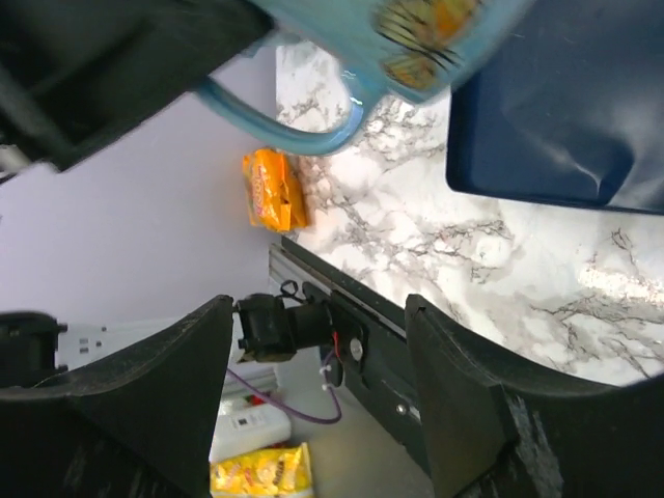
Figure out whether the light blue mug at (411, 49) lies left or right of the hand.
Confirmed: right.
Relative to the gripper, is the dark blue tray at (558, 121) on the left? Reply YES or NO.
NO
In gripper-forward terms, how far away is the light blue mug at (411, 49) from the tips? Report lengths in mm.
47 millimetres forward.
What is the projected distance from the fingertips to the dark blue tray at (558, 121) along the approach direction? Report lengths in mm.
154 millimetres.
